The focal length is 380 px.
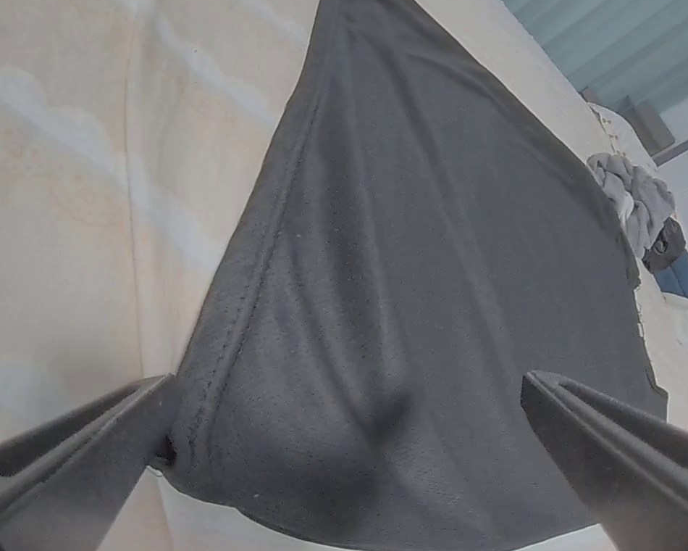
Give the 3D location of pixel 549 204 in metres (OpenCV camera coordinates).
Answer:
(0.215, -0.067, 0.359)

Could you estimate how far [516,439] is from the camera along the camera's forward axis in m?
0.19

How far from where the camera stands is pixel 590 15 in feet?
3.93

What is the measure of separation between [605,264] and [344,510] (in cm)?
46.5

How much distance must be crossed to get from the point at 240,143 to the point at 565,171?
1.513 feet

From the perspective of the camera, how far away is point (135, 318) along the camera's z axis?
0.10 m

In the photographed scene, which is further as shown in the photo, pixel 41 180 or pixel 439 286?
pixel 439 286

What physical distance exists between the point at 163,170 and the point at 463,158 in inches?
8.44

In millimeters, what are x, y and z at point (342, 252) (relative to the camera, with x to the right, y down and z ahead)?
(-1, -9, 156)

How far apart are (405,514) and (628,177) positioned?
77.7cm

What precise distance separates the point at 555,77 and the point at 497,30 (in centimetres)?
39.5

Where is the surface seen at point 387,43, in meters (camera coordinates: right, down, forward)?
(0.034, -0.173, 0.249)

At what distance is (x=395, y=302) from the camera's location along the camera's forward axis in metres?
0.17

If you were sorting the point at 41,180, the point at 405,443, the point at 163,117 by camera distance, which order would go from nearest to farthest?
the point at 41,180, the point at 163,117, the point at 405,443

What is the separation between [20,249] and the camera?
0.287ft

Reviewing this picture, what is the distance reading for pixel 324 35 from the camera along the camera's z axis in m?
0.20

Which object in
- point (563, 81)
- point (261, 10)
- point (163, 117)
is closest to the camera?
point (163, 117)

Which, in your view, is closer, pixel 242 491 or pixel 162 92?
pixel 242 491

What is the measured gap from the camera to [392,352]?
0.16 meters

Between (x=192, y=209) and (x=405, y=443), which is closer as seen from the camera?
(x=192, y=209)

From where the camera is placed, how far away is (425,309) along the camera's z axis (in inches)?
7.08

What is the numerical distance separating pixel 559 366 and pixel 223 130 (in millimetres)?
269

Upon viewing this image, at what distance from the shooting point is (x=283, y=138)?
0.525ft
